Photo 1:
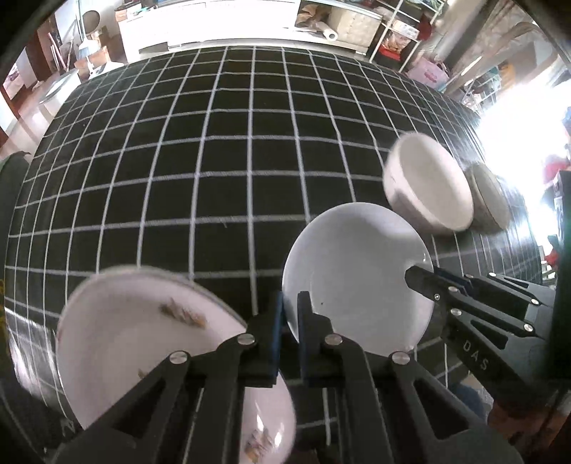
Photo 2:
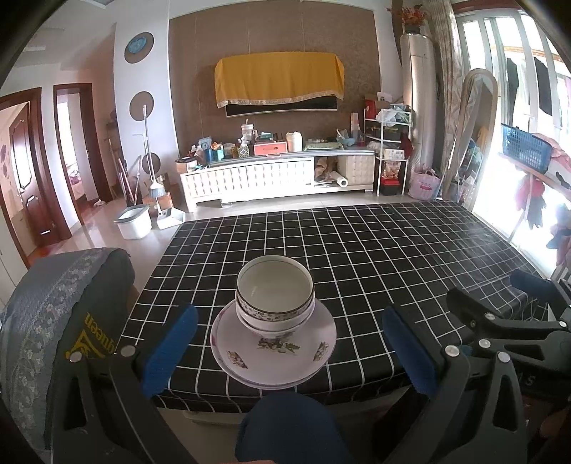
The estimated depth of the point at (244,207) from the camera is 185.5cm.
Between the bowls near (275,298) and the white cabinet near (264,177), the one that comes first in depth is the bowls.
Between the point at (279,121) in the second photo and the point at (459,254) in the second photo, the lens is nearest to the point at (459,254) in the second photo.
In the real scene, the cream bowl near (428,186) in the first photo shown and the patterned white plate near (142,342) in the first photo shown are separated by 32.0cm, point to point.
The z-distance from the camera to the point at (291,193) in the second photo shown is 192.1cm.
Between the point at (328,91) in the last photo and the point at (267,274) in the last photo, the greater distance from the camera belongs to the point at (328,91) in the last photo.
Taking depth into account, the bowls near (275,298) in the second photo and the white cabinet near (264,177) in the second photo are 164.8cm apart.
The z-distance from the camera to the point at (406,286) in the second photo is 41.8cm.
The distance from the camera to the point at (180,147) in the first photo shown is 19.7cm.
